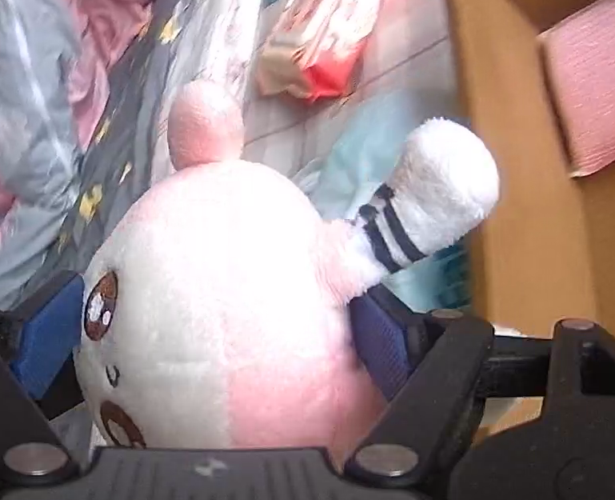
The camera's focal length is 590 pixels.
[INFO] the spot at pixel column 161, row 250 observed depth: 0.121 m.
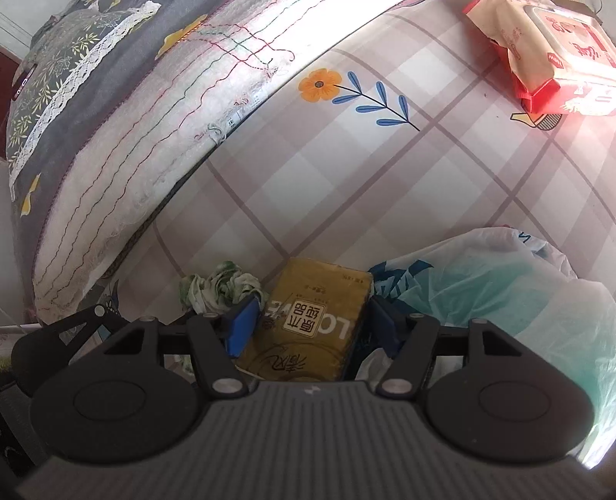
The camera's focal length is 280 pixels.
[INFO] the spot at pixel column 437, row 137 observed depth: 0.183 m.
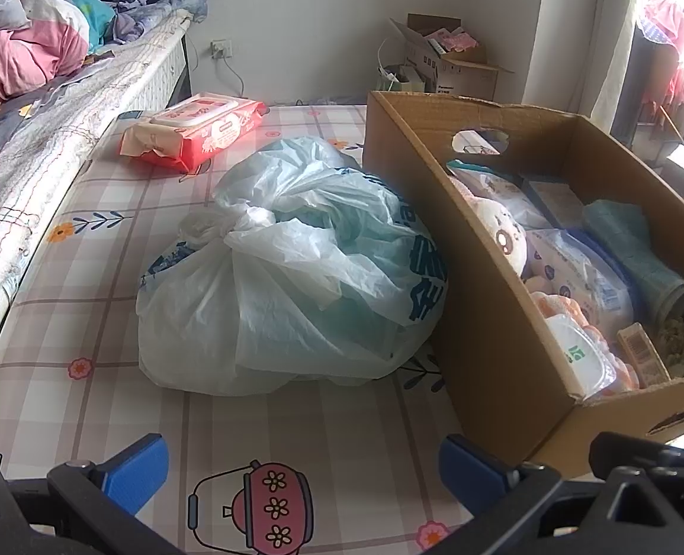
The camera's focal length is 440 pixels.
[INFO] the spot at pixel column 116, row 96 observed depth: 0.676 m.
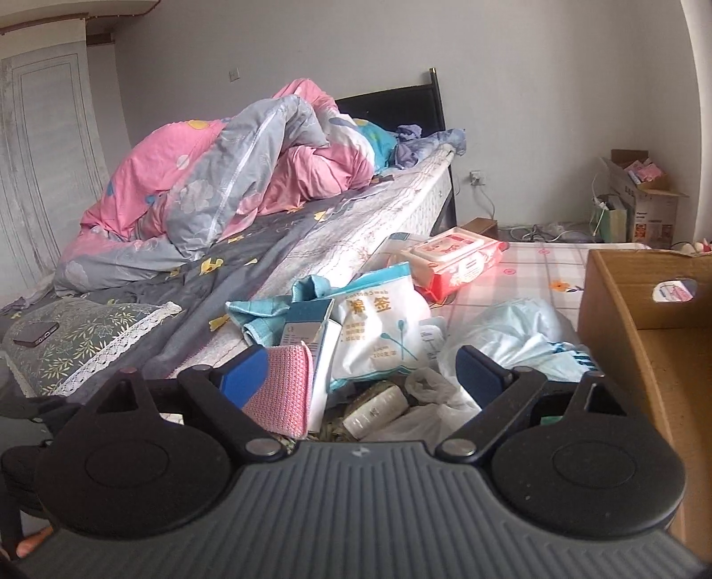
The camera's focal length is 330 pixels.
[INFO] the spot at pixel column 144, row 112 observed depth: 2.467 m.
